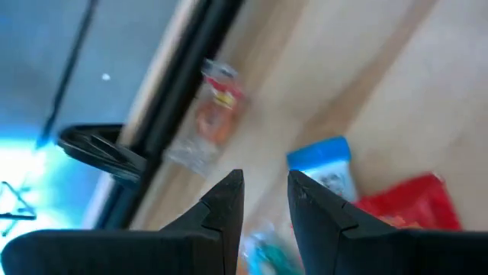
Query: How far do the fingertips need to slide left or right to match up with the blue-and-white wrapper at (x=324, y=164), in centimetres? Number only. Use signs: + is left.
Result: -3.3
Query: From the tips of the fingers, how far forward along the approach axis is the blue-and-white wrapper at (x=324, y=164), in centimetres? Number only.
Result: 2.7
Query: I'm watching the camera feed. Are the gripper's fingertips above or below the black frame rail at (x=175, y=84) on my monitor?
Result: below
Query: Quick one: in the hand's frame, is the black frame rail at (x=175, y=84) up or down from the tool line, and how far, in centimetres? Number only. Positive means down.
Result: -3.4
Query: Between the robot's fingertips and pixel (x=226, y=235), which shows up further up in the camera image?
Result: the robot's fingertips
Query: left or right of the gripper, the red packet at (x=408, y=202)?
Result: right
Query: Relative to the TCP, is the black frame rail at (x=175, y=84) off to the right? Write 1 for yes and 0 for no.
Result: 0
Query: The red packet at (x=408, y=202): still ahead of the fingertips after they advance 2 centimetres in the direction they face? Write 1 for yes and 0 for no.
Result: 0
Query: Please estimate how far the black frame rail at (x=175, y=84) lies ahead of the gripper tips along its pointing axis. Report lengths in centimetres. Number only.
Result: 6.6
